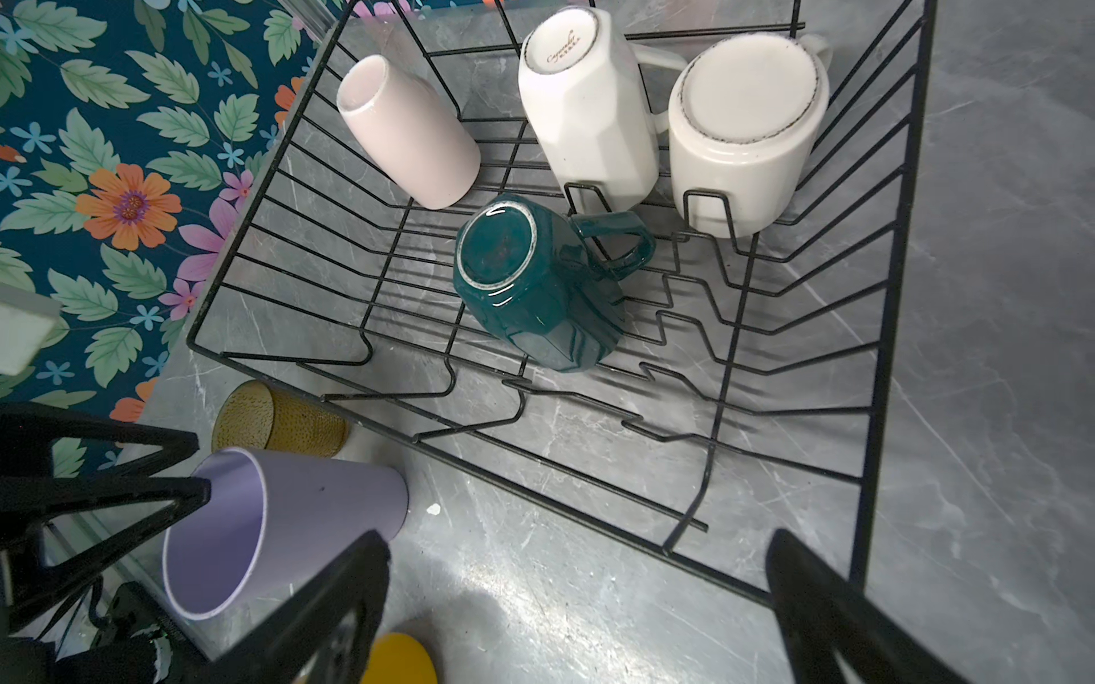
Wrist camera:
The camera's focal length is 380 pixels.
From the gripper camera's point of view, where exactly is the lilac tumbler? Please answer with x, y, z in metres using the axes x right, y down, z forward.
[-0.165, 0.098, 0.230]

